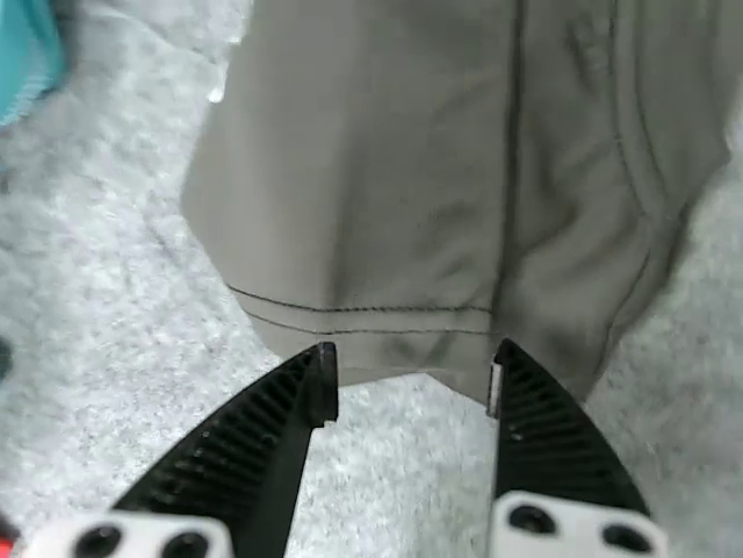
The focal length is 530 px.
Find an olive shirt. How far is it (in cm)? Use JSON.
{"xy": [406, 173], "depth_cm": 14.7}
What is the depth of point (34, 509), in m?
0.210
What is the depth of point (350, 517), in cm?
19.8
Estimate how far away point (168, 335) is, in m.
0.188
